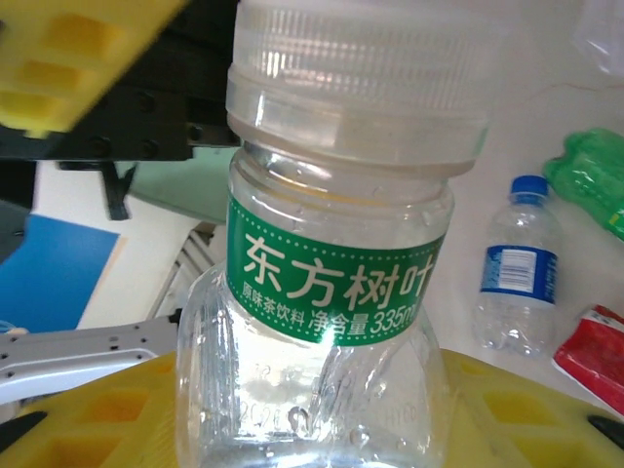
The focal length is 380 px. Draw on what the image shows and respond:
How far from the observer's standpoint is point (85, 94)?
0.232 feet

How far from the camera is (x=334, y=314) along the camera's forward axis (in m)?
0.071

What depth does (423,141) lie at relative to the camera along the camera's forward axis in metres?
0.065

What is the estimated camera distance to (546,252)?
0.310 m

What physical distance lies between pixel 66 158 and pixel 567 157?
0.344 m

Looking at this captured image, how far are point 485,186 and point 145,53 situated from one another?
362 mm

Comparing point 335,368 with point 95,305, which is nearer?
point 335,368

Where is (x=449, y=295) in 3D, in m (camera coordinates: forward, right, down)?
(0.396, 0.145, 0.064)

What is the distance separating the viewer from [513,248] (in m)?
0.317

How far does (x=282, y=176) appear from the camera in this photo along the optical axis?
7.0 centimetres

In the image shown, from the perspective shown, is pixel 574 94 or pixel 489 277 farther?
pixel 574 94

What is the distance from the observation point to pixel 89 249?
0.648 m

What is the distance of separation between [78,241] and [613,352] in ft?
2.302

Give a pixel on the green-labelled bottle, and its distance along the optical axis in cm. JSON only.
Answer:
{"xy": [331, 283], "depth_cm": 6.9}

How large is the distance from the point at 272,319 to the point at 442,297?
359mm

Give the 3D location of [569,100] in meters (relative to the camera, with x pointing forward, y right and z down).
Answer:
(0.364, 0.249, -0.128)

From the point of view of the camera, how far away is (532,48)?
1.311ft

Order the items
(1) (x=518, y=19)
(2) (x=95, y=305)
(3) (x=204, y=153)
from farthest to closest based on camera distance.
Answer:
(2) (x=95, y=305) → (3) (x=204, y=153) → (1) (x=518, y=19)
